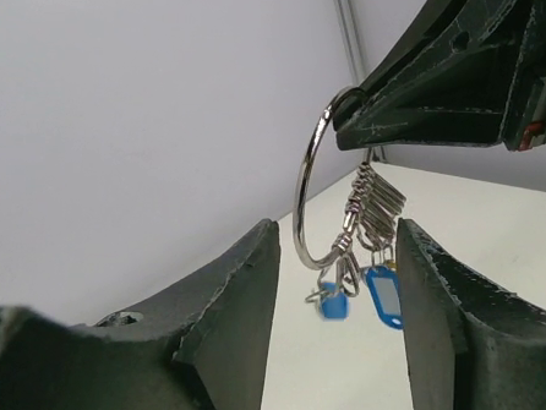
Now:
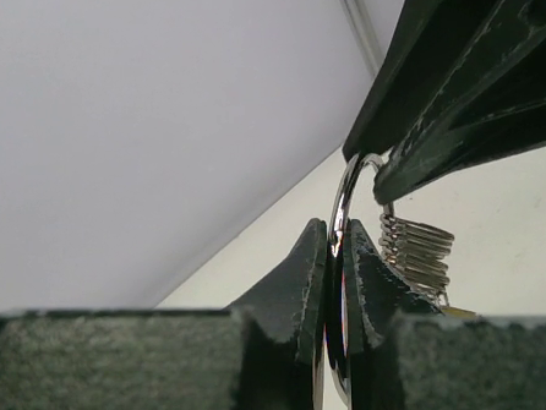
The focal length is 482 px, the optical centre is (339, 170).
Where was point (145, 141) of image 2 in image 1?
[147, 153]
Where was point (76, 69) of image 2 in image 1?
[96, 75]
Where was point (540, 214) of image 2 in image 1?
[517, 268]
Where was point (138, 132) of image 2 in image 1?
[143, 144]
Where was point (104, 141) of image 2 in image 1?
[109, 147]
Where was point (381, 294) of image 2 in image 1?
on the gripper
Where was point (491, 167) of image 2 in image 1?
[473, 221]
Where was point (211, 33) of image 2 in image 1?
[226, 63]
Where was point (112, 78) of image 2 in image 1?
[127, 89]
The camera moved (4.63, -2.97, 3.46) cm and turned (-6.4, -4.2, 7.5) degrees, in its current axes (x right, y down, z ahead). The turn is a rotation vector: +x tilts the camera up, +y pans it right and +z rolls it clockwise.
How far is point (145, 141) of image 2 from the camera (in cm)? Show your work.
Same point in image 1: (147, 153)
Lens distortion: small
Corrected for the turn = (147, 153) rotated by (6.4, 4.2, -7.5) degrees = (182, 123)
Disparity in x = 182 - 145 = 37 px
Pixels from centre = 182 - 339 = -157 px
Depth = (focal length * move right - pixels from centre * move ahead) / disparity = (482 * 4.63 - (-157) * 3.46) / 37 = (2231.66 - (-543.22)) / 37 = 2774.88 / 37 = 75.0 cm
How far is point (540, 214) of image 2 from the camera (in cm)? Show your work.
Same point in image 1: (517, 268)
Lens distortion: small
Corrected for the turn = (517, 268) rotated by (6.4, 4.2, -7.5) degrees = (564, 189)
Disparity in y = 189 - 214 = -25 px
Pixels from centre = 189 - 170 = 19 px
Depth = (focal length * move down - pixels from centre * move ahead) / disparity = (482 * (-2.97) - 19 * 3.46) / (-25) = (-1431.54 - 65.74) / (-25) = -1497.28 / (-25) = 59.9 cm
